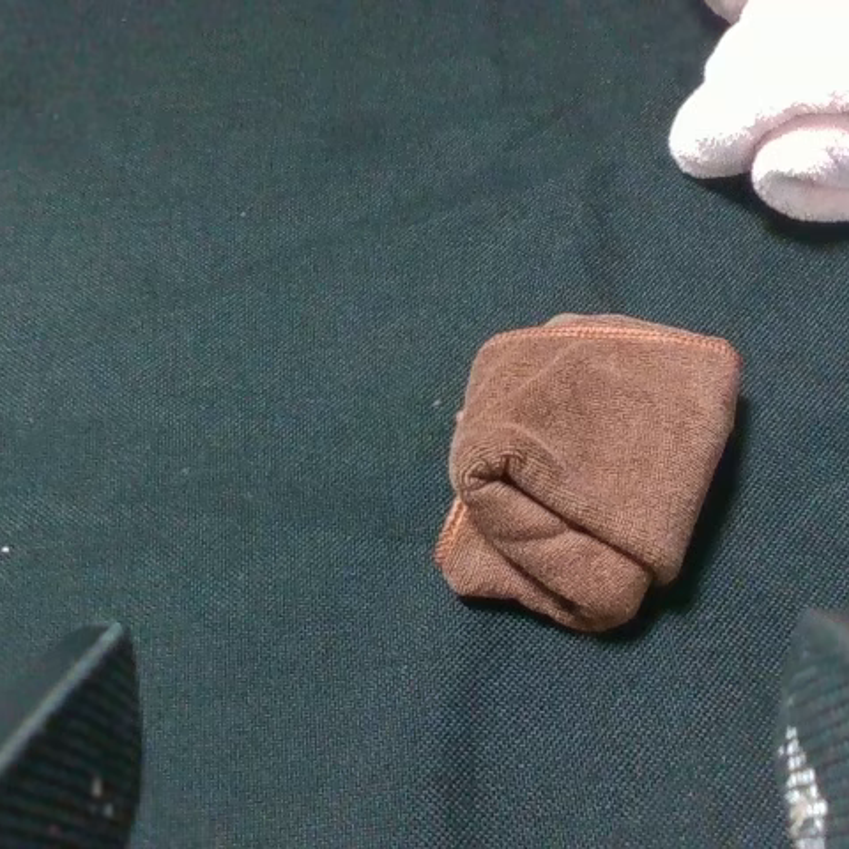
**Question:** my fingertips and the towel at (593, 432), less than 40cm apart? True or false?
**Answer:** true

